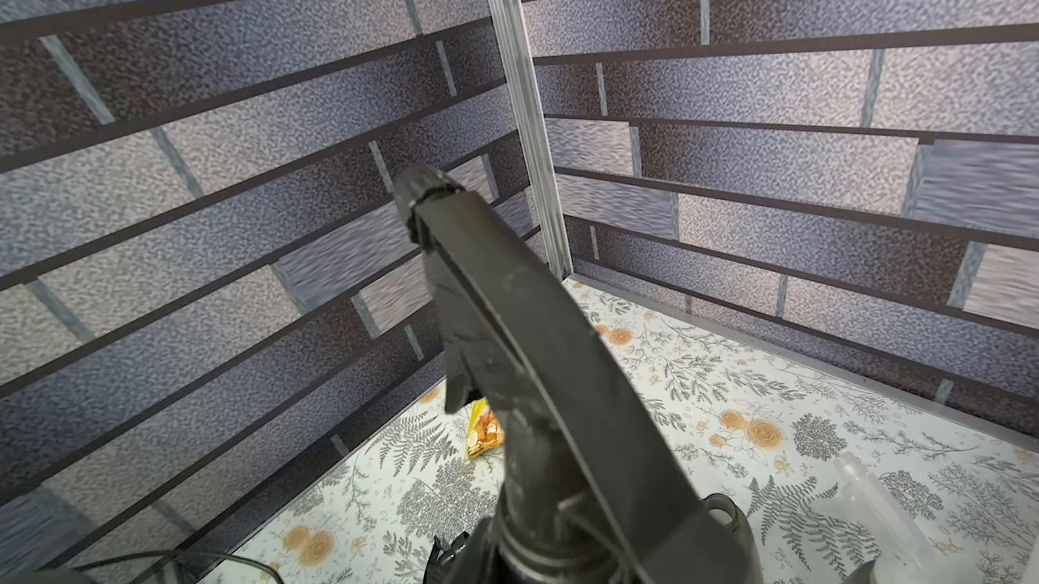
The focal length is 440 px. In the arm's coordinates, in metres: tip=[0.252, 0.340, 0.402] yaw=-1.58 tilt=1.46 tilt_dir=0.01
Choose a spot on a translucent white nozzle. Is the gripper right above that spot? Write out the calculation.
Translucent white nozzle: at (873, 499)
Spot straight below the gripper: (568, 540)
Offset right in the image ≈ 0.159 m
Offset up in the image ≈ 0.110 m
Image right, in the arm's axes = (cos(yaw), sin(yaw)) = (cos(-1.58), sin(-1.58)) = (-0.009, -1.000)
Image up, in the arm's axes = (-sin(yaw), cos(yaw)) = (1.000, -0.009)
Move = offset right * image right + offset up * image up = 0.159 * (-0.009, -1.000) + 0.110 * (1.000, -0.009) = (0.109, -0.160) m
Target = tip + move = (0.252, 0.340) + (0.109, -0.160) = (0.361, 0.180) m
Length of the move = sqrt(0.109^2 + (-0.160)^2) = 0.194 m
Lined up (within 0.02 m)? 0.194 >= 0.02, so no
